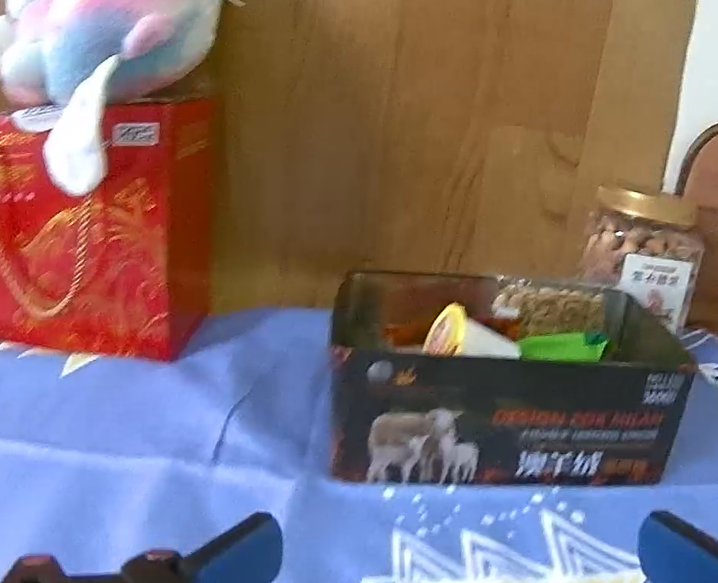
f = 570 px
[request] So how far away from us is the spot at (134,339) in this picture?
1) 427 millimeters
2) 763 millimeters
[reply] 1)
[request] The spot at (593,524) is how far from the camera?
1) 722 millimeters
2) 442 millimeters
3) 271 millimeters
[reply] 3)
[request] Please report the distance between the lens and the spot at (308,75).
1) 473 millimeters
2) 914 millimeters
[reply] 1)
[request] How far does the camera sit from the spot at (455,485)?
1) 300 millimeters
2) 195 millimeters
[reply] 1)
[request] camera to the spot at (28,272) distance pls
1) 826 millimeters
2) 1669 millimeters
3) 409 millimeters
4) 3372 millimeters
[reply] 3)
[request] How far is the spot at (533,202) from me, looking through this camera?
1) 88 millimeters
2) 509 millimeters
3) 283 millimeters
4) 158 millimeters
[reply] 2)
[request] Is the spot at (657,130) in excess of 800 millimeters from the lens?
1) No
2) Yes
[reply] 1)
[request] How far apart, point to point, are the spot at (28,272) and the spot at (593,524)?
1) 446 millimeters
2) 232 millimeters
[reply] 1)
